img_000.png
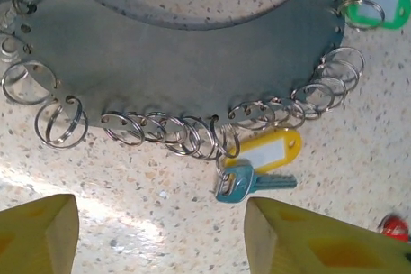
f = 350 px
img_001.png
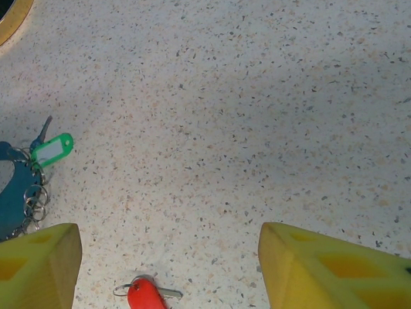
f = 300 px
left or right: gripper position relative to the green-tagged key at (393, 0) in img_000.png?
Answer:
left
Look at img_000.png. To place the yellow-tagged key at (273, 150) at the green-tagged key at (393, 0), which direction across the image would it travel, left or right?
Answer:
right
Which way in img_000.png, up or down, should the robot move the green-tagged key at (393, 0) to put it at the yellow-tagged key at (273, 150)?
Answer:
down
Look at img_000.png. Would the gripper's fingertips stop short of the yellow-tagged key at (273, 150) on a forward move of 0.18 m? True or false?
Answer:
false
